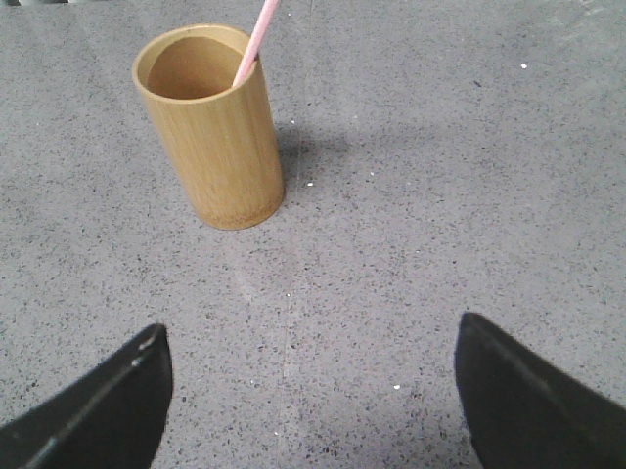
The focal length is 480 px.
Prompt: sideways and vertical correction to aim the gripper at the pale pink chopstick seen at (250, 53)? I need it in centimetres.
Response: left 4.0 centimeters, up 6.5 centimeters

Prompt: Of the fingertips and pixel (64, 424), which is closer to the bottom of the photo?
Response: pixel (64, 424)

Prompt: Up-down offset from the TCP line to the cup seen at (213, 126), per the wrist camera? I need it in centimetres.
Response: up 2.3 centimeters

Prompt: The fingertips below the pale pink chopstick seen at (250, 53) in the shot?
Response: yes

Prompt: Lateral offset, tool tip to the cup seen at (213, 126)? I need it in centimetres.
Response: left 6.3 centimeters

